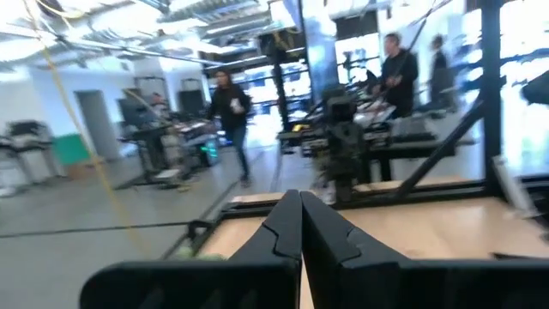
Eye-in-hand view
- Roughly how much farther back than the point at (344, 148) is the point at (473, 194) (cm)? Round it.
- 12 centimetres.
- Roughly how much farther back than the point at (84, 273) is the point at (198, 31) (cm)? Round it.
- 272 centimetres.
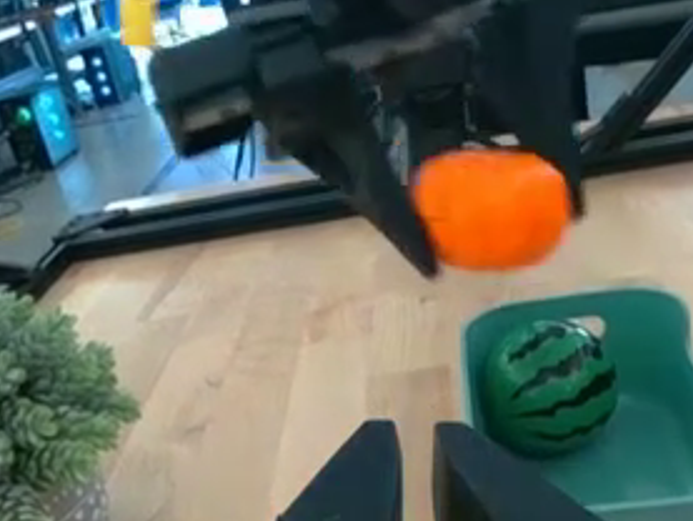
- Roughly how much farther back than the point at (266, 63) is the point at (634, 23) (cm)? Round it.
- 72 centimetres.
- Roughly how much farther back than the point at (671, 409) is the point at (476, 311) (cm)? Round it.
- 15 centimetres.
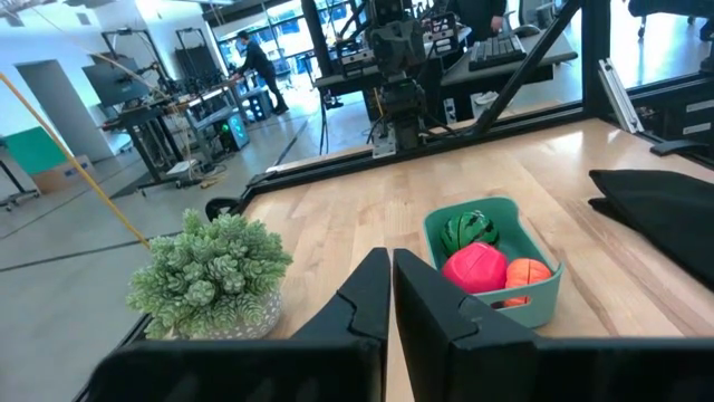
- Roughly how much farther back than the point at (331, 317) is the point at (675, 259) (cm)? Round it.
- 27 centimetres.
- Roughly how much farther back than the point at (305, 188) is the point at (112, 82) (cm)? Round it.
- 280 centimetres.
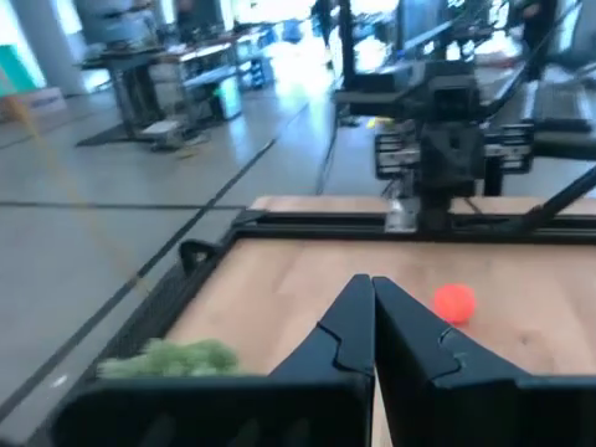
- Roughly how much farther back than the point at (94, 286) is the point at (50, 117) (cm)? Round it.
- 331 centimetres.
